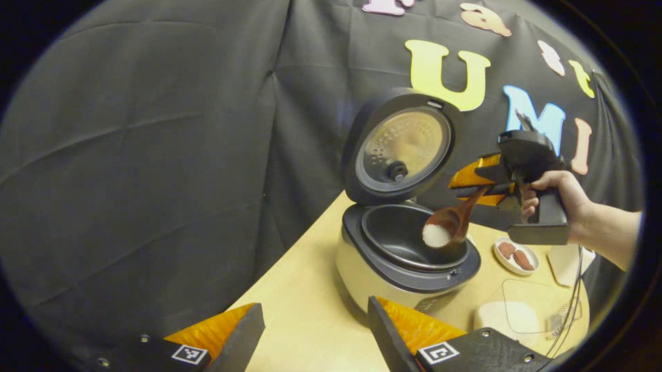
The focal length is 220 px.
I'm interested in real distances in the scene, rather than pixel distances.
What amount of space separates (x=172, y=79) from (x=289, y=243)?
100.1 centimetres

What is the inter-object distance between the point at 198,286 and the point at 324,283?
2.008 feet

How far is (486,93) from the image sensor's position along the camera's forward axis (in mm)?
648

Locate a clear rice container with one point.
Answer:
(517, 307)

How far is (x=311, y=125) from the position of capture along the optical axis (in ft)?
2.885

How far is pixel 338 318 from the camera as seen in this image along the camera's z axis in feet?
1.107

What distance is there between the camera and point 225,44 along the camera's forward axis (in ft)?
1.794

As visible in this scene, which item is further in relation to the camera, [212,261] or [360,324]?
[212,261]

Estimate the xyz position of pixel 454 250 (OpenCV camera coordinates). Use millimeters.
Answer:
(251, 141, 376)

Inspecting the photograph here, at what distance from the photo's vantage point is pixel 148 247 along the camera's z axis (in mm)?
486

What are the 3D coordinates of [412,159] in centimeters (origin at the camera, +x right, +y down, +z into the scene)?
(17.2, -6.5, 44.0)

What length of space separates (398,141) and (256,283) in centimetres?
42.8

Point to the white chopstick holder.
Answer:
(566, 264)

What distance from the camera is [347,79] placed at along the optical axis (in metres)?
0.788

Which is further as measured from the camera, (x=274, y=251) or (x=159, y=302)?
(x=274, y=251)

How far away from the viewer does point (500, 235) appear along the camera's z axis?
705mm

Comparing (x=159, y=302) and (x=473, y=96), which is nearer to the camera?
(x=159, y=302)

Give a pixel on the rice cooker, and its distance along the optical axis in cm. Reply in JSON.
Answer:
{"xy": [386, 276], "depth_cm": 28.5}

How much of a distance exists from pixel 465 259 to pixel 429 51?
2.799 ft

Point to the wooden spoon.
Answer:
(460, 215)

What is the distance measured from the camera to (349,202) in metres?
0.829
